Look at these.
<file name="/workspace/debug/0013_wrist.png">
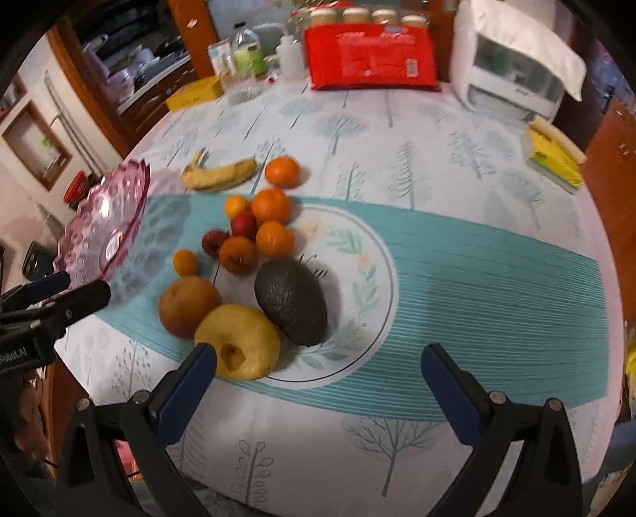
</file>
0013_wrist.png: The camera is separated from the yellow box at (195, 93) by 46.6cm.
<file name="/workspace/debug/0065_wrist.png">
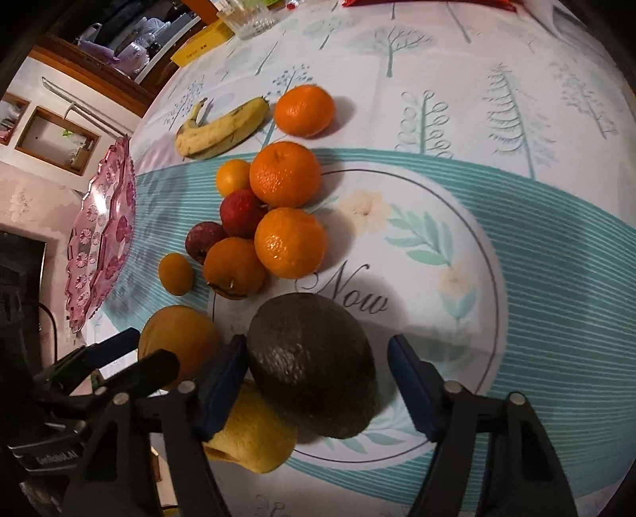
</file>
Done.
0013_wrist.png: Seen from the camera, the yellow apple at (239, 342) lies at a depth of 17.2cm.
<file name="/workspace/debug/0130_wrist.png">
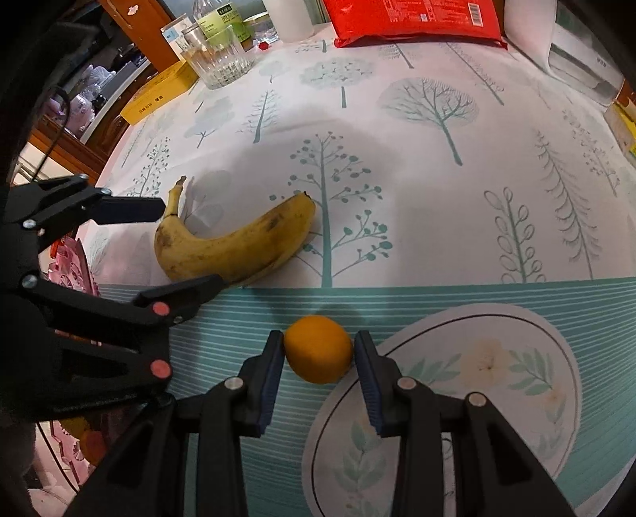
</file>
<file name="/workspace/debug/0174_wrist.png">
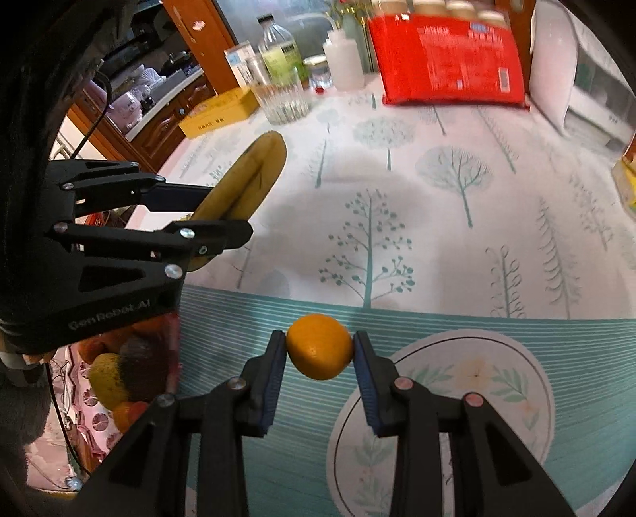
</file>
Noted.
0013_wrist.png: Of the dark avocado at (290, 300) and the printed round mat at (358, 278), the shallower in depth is the dark avocado.
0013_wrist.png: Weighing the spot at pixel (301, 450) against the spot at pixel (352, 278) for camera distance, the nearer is the spot at pixel (301, 450).
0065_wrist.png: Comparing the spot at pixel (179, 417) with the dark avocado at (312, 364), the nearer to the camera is the spot at pixel (179, 417).
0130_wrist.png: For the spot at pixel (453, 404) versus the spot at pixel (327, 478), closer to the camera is the spot at pixel (453, 404).
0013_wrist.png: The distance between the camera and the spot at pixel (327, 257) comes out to 25.9cm.
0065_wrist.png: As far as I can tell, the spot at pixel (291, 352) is 9.1cm from the camera.
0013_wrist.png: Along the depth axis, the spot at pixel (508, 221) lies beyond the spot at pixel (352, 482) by 8.9cm.
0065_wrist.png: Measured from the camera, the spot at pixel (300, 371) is 9.0cm away.
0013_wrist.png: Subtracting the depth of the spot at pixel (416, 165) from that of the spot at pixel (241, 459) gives -12.3cm.
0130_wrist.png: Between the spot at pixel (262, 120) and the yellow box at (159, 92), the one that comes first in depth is the spot at pixel (262, 120).
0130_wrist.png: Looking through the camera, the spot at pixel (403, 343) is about 12.4cm away.
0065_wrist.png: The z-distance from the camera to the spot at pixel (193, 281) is 18.3cm.
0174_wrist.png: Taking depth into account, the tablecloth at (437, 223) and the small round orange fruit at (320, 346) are 17.5cm apart.
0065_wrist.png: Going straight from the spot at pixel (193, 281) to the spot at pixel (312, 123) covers 15.3cm.
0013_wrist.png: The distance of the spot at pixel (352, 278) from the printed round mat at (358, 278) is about 0.6cm.
